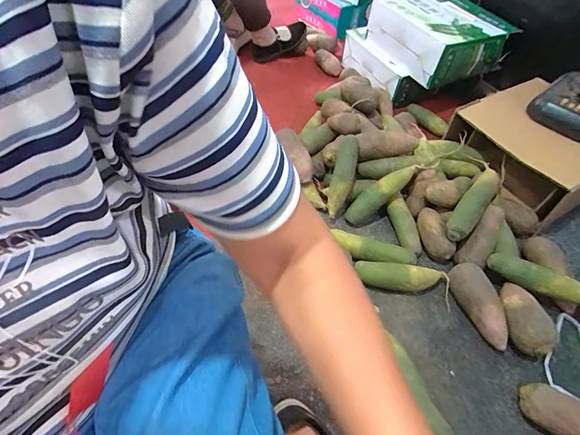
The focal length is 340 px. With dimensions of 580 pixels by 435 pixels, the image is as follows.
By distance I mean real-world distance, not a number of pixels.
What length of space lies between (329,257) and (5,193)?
192mm

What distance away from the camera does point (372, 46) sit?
1.203m

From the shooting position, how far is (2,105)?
13.2 cm

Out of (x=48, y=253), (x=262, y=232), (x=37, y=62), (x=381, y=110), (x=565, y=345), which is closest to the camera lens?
(x=37, y=62)

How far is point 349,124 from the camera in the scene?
0.912 meters

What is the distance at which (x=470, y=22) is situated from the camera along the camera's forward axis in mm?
1033

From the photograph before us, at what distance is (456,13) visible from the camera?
3.453ft

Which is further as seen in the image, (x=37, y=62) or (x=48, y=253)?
(x=48, y=253)

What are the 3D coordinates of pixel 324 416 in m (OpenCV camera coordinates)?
(0.060, 0.344, 0.582)

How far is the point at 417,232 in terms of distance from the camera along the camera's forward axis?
80.8 cm

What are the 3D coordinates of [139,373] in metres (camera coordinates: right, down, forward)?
(-0.118, 0.122, 0.264)

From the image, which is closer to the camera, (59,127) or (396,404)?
(59,127)

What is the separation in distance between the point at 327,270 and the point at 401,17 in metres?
1.067

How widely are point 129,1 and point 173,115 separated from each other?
0.176 ft

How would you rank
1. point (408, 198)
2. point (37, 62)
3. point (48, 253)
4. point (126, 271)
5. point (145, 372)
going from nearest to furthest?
point (37, 62) → point (48, 253) → point (126, 271) → point (145, 372) → point (408, 198)

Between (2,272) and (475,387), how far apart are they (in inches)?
28.51

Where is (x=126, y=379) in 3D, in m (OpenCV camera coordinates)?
(-0.128, 0.127, 0.263)

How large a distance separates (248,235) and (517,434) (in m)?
0.656

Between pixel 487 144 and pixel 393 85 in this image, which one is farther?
pixel 393 85

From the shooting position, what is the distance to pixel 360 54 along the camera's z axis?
1211 millimetres

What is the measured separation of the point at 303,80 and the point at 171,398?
1.245m

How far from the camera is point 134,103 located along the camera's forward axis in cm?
15.7

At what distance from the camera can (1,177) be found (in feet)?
0.487
